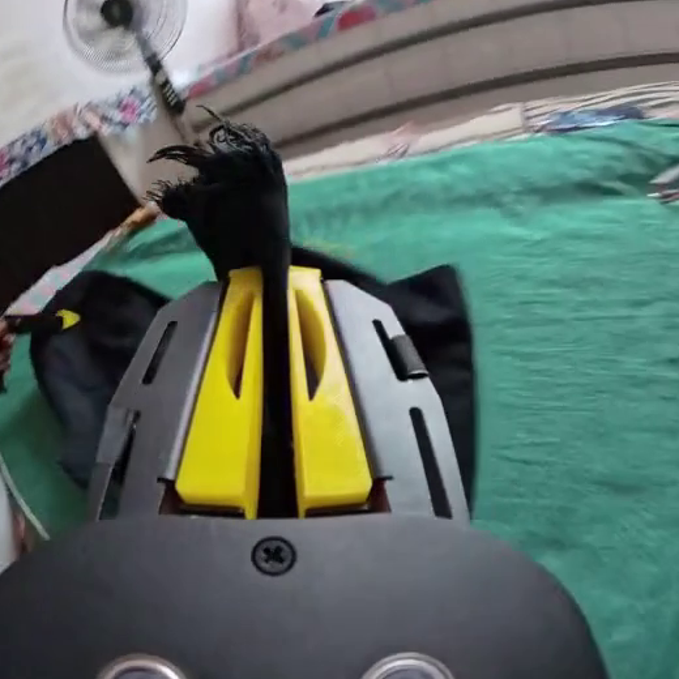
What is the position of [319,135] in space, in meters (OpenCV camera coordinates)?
(-0.079, -0.973, 1.586)

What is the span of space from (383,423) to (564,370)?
296mm

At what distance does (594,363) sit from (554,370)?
0.04 m

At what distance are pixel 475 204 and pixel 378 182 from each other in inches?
8.52

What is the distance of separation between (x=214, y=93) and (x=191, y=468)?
2.04 meters

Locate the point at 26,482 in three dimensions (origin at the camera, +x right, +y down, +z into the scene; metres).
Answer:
(-0.470, 0.248, 0.424)

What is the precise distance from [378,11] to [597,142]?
1162 mm

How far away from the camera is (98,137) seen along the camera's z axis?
4.130ft

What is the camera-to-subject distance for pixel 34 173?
1043 mm

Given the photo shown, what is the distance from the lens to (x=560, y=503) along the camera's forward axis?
236mm

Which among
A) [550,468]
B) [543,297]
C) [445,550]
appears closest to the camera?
[445,550]

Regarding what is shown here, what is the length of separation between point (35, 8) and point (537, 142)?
7.287ft

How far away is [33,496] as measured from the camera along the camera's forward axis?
0.40 metres

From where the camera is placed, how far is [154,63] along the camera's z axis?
1137mm

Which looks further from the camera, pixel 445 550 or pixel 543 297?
pixel 543 297

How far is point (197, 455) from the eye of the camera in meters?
0.07

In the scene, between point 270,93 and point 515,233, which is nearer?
point 515,233

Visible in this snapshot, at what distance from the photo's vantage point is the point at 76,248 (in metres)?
1.26

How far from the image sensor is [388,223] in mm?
568

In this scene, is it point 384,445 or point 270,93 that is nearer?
point 384,445

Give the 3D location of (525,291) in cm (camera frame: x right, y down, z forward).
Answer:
(20.2, -4.5, 37.4)

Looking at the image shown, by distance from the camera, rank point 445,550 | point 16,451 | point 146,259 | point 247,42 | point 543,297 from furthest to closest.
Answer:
point 247,42
point 146,259
point 16,451
point 543,297
point 445,550

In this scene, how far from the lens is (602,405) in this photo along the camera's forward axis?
0.27m
